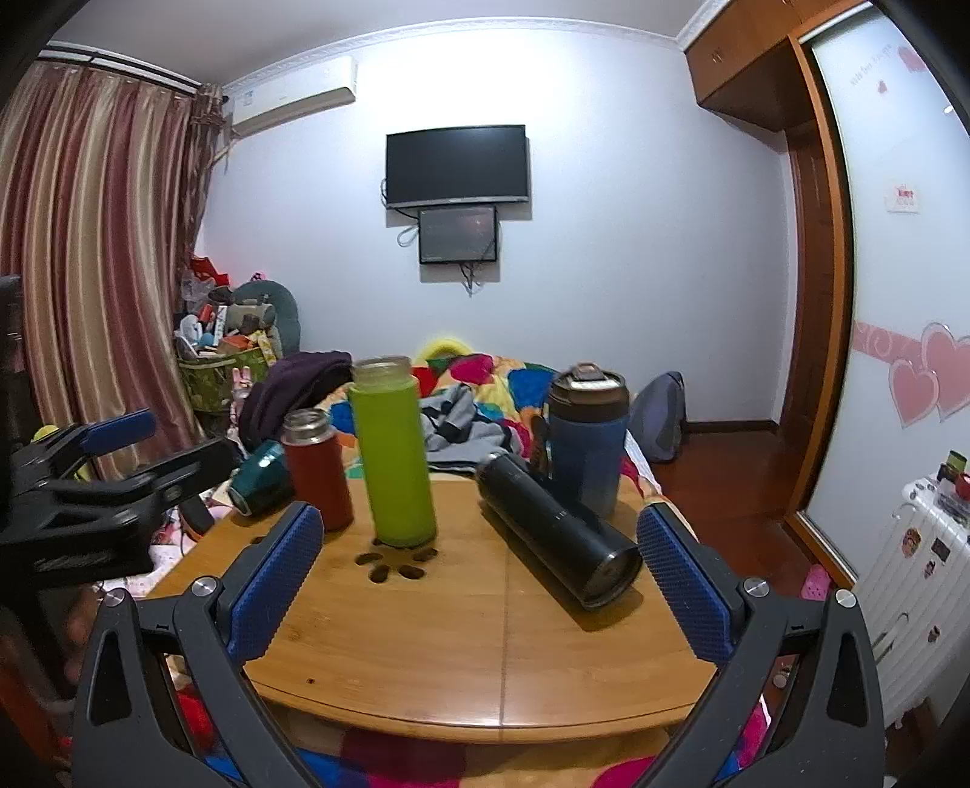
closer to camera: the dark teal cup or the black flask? The black flask
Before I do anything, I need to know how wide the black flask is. 2.3 inches
